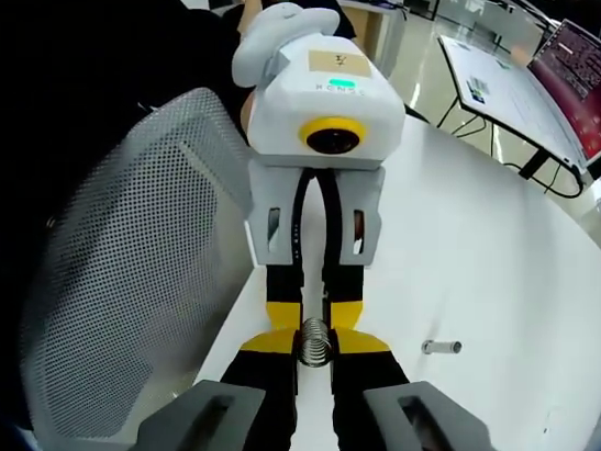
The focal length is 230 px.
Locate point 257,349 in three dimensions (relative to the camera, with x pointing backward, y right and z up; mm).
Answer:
(-84, -18, -50)

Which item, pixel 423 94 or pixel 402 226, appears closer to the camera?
pixel 402 226

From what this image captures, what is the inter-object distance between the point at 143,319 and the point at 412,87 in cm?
238.1

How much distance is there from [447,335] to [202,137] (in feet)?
1.060

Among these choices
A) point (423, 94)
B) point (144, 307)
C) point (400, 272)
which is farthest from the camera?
point (423, 94)

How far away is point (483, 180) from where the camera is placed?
30.5 centimetres

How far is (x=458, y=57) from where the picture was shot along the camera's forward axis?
0.841ft

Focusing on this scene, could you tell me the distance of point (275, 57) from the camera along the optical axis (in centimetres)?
8.4

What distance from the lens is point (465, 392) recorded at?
166mm

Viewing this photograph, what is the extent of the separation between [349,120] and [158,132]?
5.93 inches

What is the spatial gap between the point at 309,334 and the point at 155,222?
156 mm

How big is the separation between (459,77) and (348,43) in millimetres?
271

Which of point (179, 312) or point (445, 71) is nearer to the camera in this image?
point (179, 312)

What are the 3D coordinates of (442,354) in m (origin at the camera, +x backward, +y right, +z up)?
(-0.194, 0.156, -0.144)

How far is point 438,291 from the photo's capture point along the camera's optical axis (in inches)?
9.00

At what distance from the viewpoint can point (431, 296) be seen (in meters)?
0.227

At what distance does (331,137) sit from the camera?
0.290 feet

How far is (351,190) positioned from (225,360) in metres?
0.204

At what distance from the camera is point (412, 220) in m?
0.272

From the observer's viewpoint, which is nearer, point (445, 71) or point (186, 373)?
point (186, 373)

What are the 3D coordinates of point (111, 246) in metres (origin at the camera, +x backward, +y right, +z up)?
(-0.142, -0.153, -0.016)

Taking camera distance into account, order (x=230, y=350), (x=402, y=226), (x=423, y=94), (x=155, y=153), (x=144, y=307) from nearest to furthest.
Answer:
(x=155, y=153), (x=144, y=307), (x=230, y=350), (x=402, y=226), (x=423, y=94)

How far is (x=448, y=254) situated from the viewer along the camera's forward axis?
24.9 centimetres
